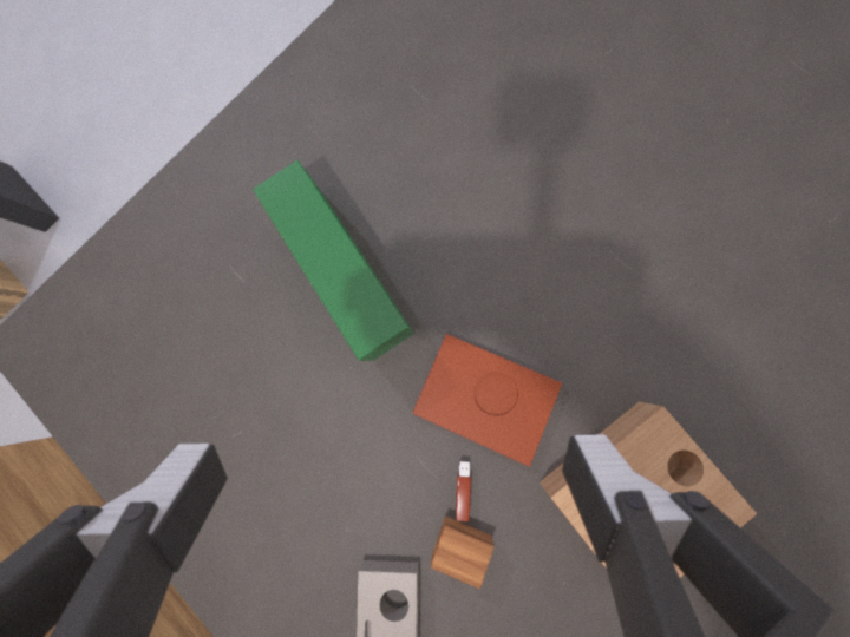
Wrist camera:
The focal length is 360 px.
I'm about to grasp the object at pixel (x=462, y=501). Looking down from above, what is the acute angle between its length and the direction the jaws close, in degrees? roughly 85 degrees
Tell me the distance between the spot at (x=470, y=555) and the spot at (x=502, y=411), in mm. roughly 117mm
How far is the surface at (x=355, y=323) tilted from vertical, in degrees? roughly 90 degrees
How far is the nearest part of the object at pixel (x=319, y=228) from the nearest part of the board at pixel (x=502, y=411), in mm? roughly 28mm
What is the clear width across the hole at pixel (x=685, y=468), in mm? roughly 27mm
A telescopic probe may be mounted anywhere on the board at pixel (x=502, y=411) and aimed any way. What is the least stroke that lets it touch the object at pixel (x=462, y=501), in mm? roughly 18mm
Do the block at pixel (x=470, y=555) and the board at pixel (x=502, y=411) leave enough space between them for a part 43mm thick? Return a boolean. true
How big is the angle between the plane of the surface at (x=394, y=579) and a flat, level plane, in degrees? roughly 1 degree
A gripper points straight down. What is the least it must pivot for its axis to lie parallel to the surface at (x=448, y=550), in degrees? roughly 90 degrees
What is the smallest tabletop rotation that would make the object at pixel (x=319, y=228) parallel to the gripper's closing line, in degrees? roughly 58 degrees
